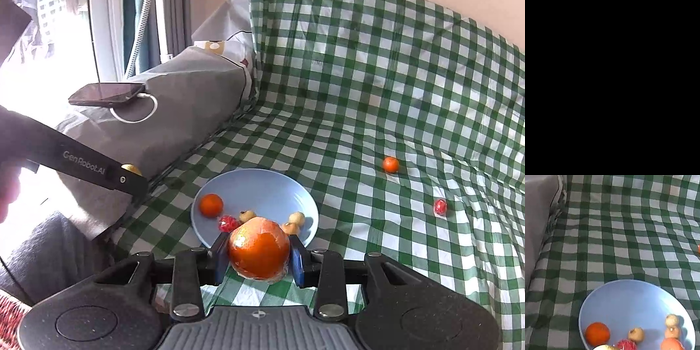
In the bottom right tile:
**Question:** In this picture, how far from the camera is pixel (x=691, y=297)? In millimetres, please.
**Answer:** It's about 439 millimetres away.

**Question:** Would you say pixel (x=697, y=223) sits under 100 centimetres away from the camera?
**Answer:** Yes

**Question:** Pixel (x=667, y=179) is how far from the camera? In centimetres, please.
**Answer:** Roughly 63 centimetres.

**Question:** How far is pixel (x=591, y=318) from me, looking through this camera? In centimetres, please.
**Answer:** It's 34 centimetres away.

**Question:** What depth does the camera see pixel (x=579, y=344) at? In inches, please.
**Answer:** 12 inches.

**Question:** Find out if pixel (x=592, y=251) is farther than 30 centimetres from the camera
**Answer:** Yes

